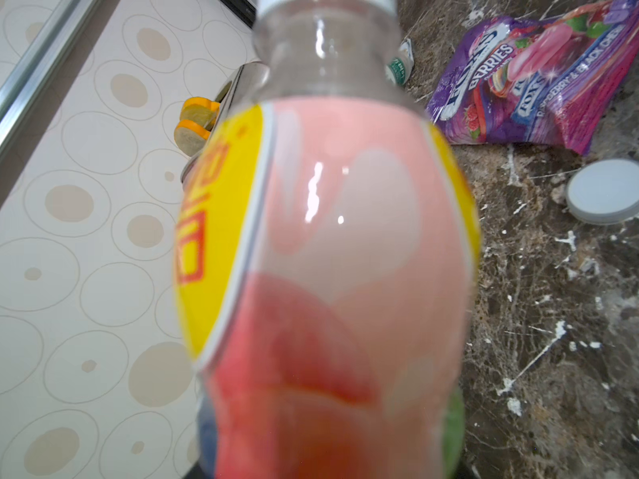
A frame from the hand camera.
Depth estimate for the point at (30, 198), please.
approximately 431 millimetres
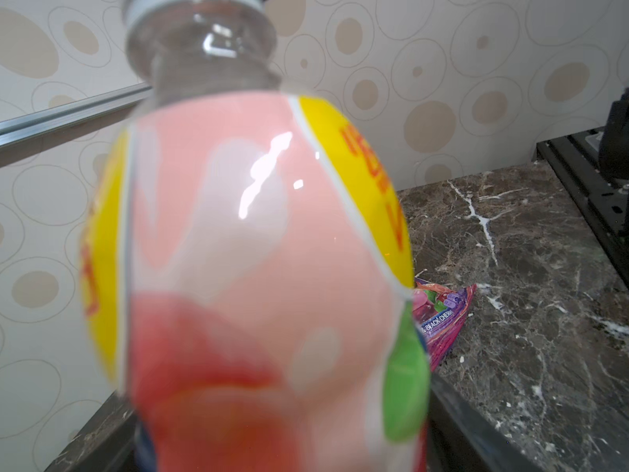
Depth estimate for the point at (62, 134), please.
approximately 484 millimetres
